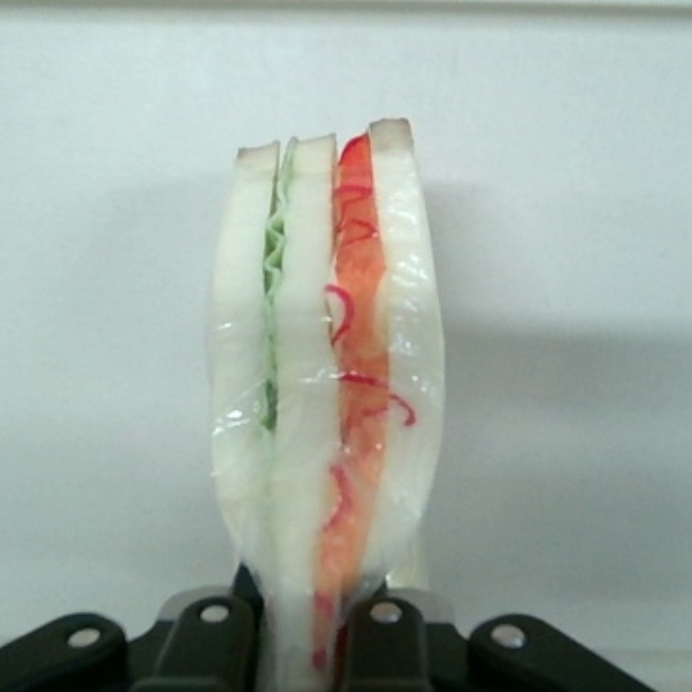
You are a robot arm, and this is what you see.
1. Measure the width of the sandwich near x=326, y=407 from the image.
43 mm
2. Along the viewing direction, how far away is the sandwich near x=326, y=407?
135 mm
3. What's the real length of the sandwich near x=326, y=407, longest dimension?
107 mm
